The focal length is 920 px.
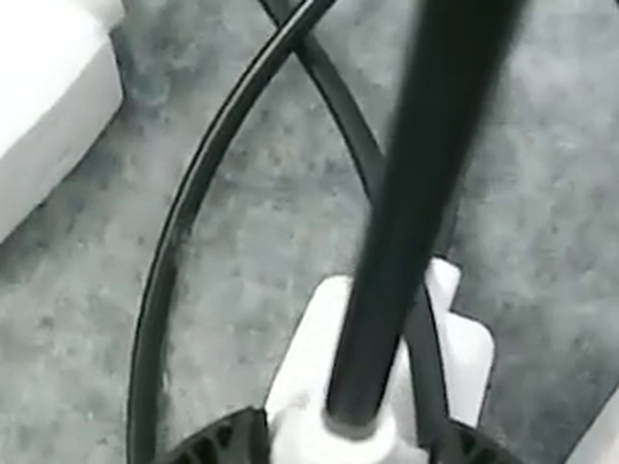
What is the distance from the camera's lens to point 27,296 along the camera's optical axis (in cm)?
14.9

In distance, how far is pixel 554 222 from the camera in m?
0.148

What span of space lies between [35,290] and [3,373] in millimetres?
14

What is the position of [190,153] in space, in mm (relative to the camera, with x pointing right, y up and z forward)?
(-19, 13, 152)

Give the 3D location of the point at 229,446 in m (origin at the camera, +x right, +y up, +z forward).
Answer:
(-0.010, -0.027, 0.115)

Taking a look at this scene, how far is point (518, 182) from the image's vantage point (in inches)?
5.87

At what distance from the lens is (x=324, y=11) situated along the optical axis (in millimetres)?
152

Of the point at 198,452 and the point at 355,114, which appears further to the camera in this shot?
the point at 355,114

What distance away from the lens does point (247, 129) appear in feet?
0.501

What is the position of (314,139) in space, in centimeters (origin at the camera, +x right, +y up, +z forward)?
(0.1, 1.5, 15.2)

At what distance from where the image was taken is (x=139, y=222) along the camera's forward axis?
0.494 ft

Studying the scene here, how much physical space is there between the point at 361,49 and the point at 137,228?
0.047 meters

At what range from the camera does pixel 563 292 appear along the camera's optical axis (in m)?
0.145

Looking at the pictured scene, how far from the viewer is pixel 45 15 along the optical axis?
5.31 inches

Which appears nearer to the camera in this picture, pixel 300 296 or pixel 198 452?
pixel 198 452

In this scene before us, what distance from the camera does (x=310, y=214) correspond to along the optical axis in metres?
0.150

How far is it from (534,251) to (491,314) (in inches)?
0.50

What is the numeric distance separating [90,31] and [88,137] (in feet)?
0.062

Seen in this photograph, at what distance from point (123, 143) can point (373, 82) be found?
42mm
